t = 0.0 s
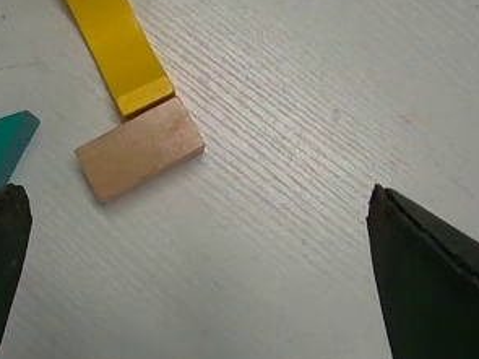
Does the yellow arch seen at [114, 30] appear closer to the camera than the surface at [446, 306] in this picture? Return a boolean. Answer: False
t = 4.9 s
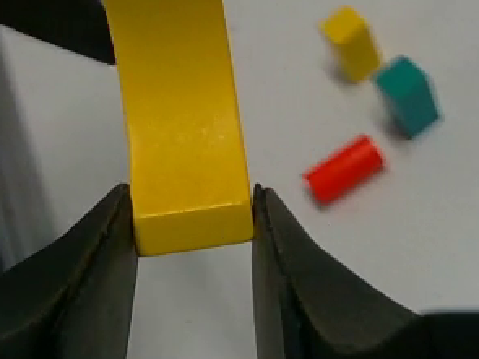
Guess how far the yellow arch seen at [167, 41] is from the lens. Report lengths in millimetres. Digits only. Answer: 135
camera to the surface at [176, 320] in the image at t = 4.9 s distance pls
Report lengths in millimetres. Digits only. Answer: 438
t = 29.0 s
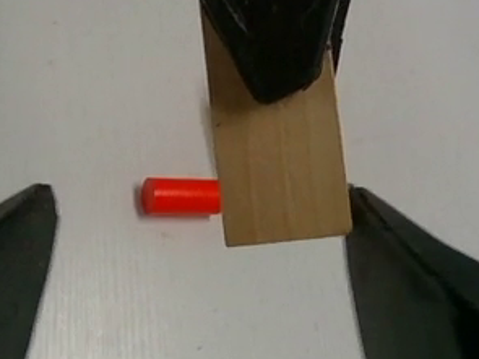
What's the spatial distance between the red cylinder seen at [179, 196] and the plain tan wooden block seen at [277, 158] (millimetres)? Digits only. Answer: 300
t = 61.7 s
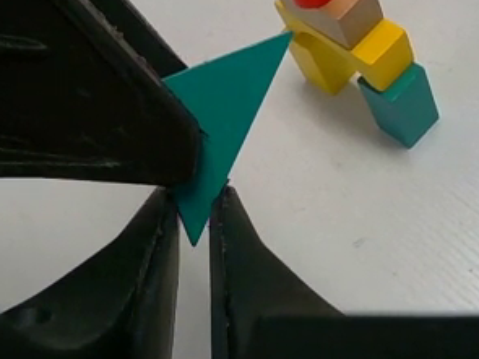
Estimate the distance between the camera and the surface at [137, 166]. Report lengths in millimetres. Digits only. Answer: 124
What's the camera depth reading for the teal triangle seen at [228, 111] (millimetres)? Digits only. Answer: 131
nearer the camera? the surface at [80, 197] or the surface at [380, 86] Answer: surface at [380, 86]
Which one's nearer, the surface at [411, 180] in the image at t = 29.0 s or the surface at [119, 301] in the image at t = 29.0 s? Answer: surface at [119, 301] in the image at t = 29.0 s
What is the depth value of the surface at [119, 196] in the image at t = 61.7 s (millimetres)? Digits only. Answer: 427
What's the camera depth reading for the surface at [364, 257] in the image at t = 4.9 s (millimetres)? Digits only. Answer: 402
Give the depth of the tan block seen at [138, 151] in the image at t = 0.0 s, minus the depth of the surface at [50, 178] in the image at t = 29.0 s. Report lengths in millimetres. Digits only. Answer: -135
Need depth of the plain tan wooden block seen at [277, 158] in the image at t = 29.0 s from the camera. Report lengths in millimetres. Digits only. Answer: 118
